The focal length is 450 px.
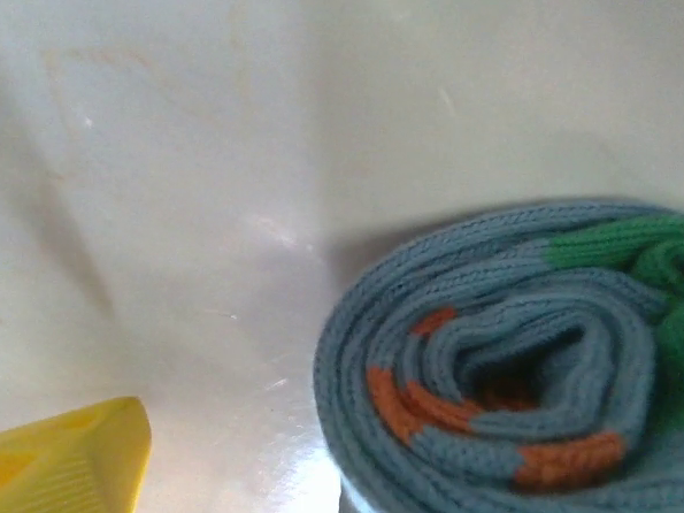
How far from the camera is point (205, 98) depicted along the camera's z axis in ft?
0.20

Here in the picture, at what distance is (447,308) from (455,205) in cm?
1.7

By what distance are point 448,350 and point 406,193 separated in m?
0.03

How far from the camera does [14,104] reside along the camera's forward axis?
6.0cm

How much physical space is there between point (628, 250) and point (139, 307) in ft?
0.28

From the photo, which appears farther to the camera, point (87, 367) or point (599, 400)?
point (87, 367)

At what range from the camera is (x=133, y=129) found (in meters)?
0.06

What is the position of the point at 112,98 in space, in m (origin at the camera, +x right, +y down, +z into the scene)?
(-0.032, -0.022, 0.061)

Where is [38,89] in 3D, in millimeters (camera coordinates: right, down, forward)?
(-41, -23, 59)

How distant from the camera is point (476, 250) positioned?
0.07 metres

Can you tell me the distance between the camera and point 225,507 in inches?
5.02

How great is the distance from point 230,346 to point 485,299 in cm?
5.0

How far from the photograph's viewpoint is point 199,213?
7.2 centimetres

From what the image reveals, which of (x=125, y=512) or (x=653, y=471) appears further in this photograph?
(x=125, y=512)

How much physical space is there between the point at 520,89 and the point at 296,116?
0.105 ft

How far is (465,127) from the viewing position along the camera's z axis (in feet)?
0.22

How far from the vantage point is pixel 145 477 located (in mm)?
116

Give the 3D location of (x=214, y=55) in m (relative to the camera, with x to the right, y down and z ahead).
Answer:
(-0.017, -0.026, 0.059)

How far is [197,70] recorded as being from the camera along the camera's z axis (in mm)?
60

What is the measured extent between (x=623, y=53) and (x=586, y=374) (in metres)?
0.05
